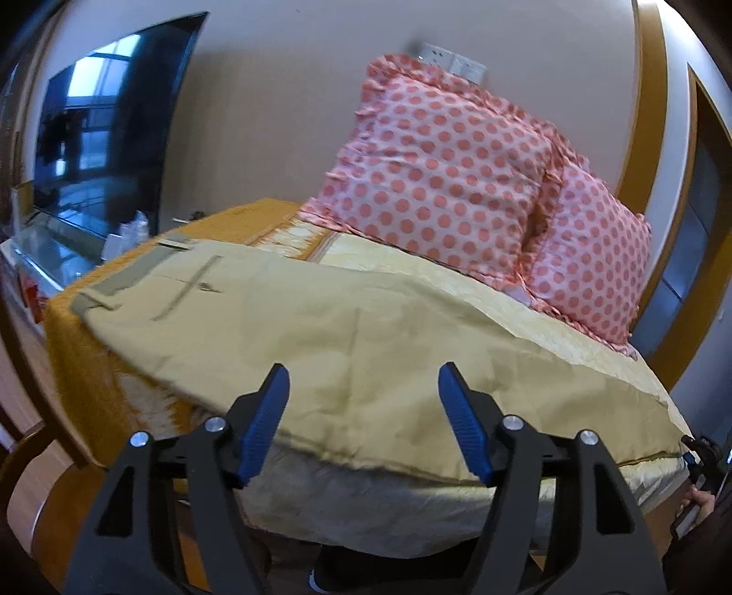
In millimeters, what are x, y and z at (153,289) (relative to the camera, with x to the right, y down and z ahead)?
(-188, -9, 198)

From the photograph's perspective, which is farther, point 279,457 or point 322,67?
point 322,67

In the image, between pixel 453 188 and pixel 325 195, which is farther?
pixel 325 195

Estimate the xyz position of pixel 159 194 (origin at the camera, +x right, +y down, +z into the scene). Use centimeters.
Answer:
(-53.9, -27.7, 55.6)

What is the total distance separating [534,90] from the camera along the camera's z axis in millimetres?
474

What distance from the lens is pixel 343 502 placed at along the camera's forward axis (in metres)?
0.155

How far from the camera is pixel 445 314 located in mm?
343

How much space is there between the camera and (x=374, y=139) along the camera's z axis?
525mm

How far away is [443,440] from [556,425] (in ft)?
0.498

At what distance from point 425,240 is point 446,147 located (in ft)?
0.677

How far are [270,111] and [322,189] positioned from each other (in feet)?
0.925

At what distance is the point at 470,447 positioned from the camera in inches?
2.90

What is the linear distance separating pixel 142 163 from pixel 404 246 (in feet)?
2.341

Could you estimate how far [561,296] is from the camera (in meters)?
0.535

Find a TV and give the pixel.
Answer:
[100,133]

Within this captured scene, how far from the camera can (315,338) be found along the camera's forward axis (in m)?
0.220

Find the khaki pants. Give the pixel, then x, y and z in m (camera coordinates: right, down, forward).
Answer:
[320, 338], at (-0.036, 0.031, 0.223)

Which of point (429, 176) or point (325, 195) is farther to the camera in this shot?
point (325, 195)

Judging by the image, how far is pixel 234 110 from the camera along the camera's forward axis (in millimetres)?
583
